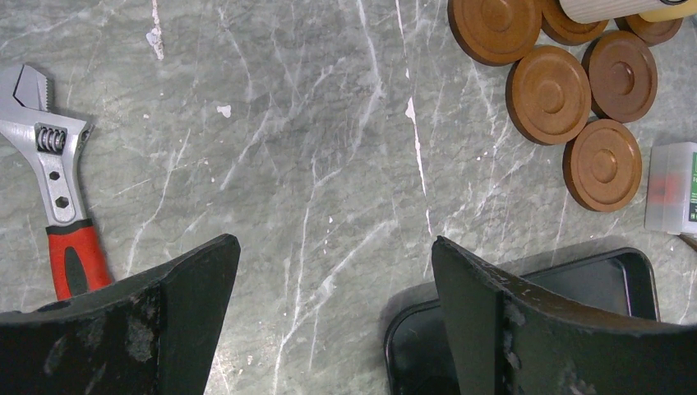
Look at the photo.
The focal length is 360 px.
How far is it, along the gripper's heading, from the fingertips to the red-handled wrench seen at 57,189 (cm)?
Roughly 9 cm

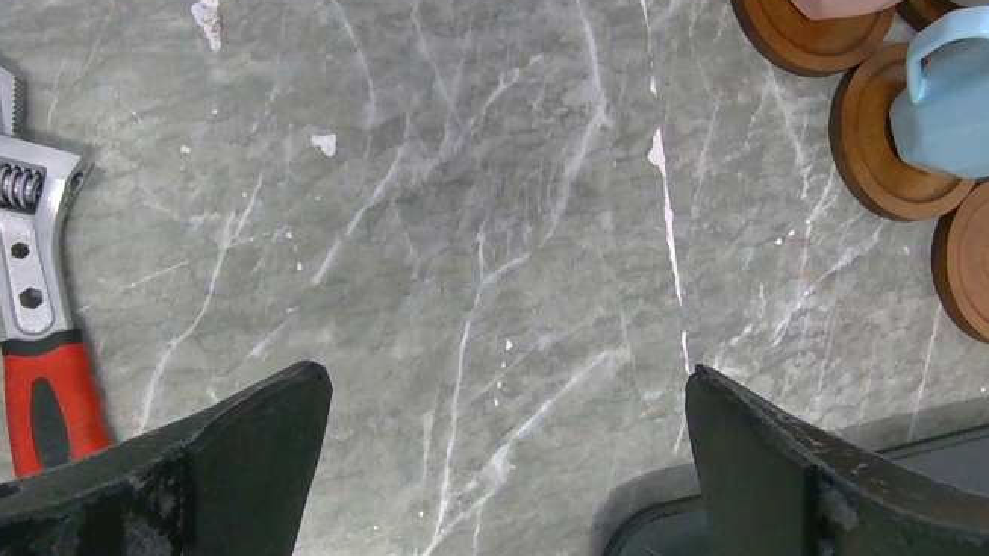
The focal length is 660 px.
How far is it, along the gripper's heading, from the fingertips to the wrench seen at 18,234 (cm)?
Roughly 11 cm

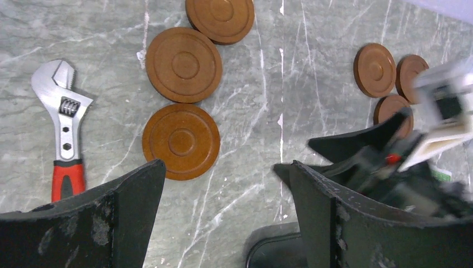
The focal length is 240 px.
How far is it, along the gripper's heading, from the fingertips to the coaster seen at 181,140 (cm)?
Roughly 13 cm

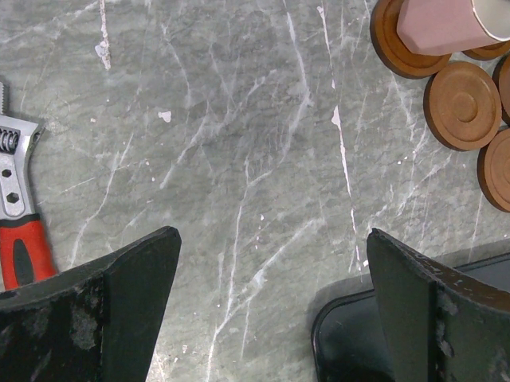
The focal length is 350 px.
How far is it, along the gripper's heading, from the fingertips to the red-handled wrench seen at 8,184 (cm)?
Roughly 10 cm

